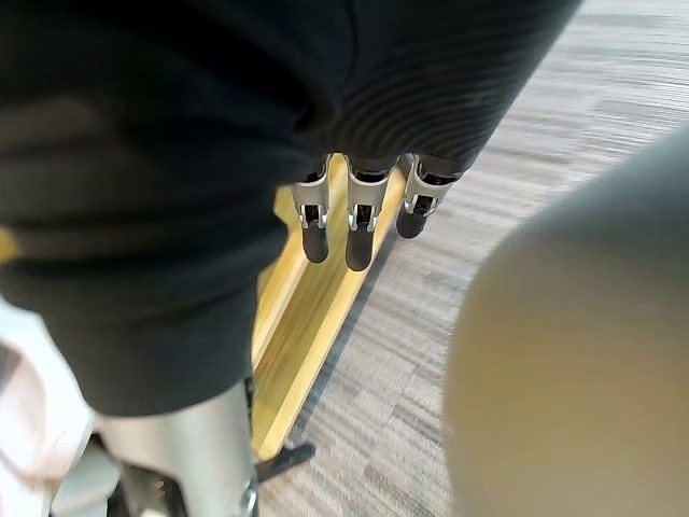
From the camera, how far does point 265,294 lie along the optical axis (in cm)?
38.9

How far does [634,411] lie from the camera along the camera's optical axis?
0.333 ft

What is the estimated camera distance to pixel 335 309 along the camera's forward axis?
1.818ft

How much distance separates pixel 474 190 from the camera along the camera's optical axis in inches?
23.72

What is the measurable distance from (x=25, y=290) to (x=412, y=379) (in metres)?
0.588

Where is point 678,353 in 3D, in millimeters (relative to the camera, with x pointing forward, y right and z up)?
(97, 106, -25)

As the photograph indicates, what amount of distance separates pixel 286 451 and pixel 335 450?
102 mm

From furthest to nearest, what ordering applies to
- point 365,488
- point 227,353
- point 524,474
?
point 365,488
point 524,474
point 227,353

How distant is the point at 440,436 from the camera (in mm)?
534

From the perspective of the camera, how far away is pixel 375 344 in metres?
0.617

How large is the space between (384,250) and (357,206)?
52.2cm

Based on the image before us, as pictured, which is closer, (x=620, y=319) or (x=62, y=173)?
(x=62, y=173)

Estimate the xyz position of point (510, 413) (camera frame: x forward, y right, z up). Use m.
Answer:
(0.128, 0.069, -0.056)

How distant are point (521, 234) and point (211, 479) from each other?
0.491ft

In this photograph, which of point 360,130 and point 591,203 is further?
point 591,203

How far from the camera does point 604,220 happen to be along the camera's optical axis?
0.117 m

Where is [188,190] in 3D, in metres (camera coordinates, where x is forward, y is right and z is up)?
(0.044, -0.020, 0.011)

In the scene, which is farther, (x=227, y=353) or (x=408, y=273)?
(x=408, y=273)

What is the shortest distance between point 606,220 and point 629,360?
49mm

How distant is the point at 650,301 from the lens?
104 mm

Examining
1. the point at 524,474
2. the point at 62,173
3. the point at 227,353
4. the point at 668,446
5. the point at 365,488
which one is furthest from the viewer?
the point at 365,488

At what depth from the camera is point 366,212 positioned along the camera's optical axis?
14.1cm

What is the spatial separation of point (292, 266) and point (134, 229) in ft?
1.136
